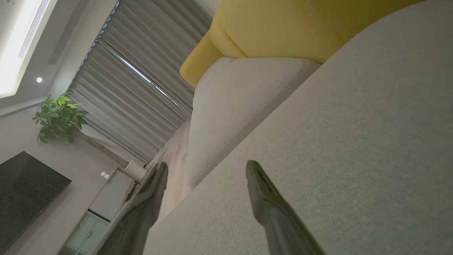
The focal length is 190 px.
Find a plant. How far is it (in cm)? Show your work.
Pixel: (58, 117)
Opposite edges: (41, 142), (72, 101)
Span in the image = √((72 − 41)² + (142 − 101)²) = 51 px
Actual span ≈ 78.5 cm
Distance from the camera = focal length × actual span ÷ span in the image = 190 × 78.5 ÷ 51 = 292.5 cm
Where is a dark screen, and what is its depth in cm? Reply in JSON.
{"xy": [2, 203], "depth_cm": 190.9}
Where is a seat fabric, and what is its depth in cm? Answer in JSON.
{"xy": [345, 152], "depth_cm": 20.5}
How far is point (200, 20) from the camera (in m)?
3.103
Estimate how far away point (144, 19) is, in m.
3.086
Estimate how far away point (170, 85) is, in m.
3.531
